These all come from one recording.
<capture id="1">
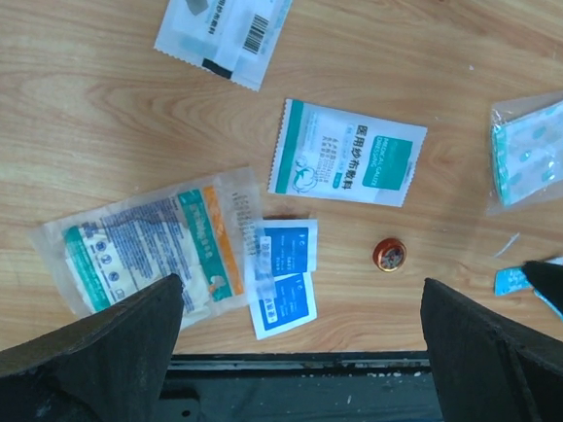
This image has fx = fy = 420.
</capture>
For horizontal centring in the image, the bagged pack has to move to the right.
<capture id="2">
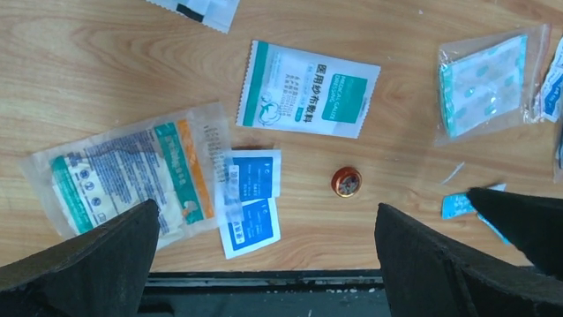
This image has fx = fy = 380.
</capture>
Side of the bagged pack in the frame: left.
